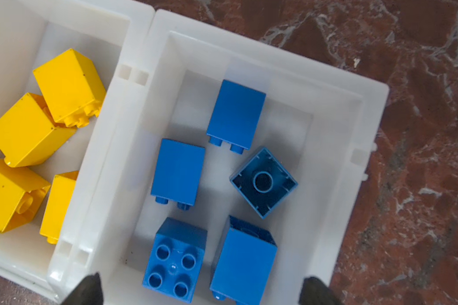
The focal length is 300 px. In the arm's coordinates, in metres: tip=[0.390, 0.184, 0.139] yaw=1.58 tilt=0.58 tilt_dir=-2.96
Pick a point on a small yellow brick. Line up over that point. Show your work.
Small yellow brick: at (68, 78)
Where the gripper would land: (214, 210)
Error right in the image ≈ -0.096 m
Error up in the image ≈ 0.087 m
Image right, in the arm's axes = (cos(yaw), sin(yaw)) = (cos(1.58), sin(1.58)) = (-0.009, 1.000)
Image up, in the arm's axes = (-sin(yaw), cos(yaw)) = (-1.000, -0.009)
Move = error right × image right + error up × image up = -0.096 × (-0.009, 1.000) + 0.087 × (-1.000, -0.009) = (-0.086, -0.097) m
Goal = tip + move = (0.390, 0.184) + (-0.086, -0.097) = (0.304, 0.087) m
Length of the move = √((-0.086)² + (-0.097)²) = 0.130 m
Lined up already (within 0.02 m)? 0.130 ≥ 0.02, so no
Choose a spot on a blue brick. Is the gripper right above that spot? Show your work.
Blue brick: at (177, 256)
Where the gripper would land: (214, 210)
Error right in the image ≈ -0.020 m
Error up in the image ≈ -0.019 m
Image right, in the arm's axes = (cos(yaw), sin(yaw)) = (cos(1.58), sin(1.58)) = (-0.009, 1.000)
Image up, in the arm's axes = (-sin(yaw), cos(yaw)) = (-1.000, -0.009)
Move = error right × image right + error up × image up = -0.020 × (-0.009, 1.000) + (-0.019) × (-1.000, -0.009) = (0.019, -0.020) m
Goal = tip + move = (0.390, 0.184) + (0.019, -0.020) = (0.409, 0.164) m
Length of the move = √(0.019² + (-0.020)²) = 0.028 m
Lined up (within 0.02 m)? 0.028 ≥ 0.02, so no
